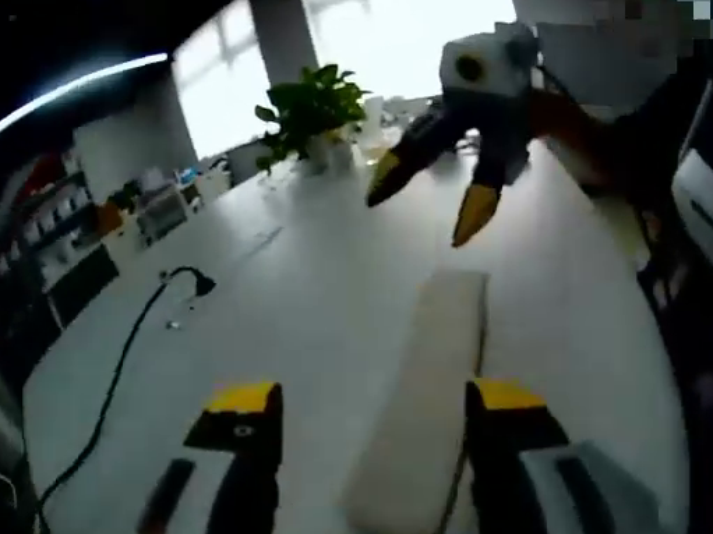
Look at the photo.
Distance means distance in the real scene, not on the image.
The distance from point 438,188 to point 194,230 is 705 mm.
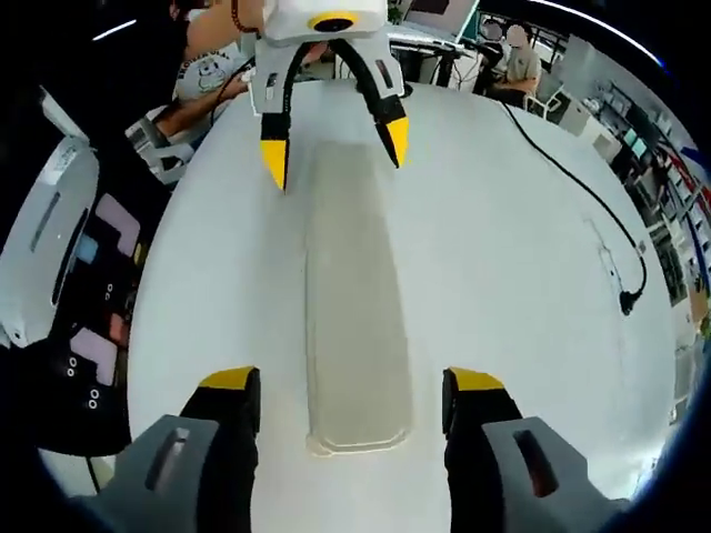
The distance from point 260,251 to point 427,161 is 200 mm.
